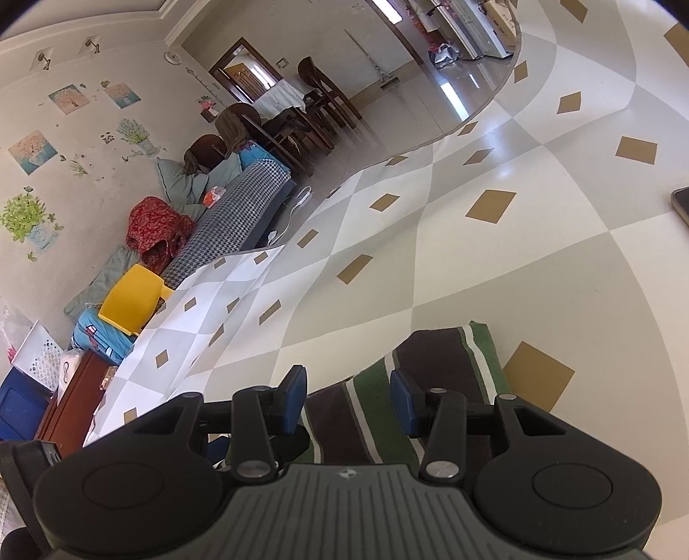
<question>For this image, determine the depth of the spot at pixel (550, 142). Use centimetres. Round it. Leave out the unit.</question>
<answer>28</answer>
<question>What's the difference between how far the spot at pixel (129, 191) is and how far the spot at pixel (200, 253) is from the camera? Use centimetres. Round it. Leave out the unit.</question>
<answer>44</answer>
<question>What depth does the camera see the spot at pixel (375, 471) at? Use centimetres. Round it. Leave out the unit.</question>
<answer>6</answer>
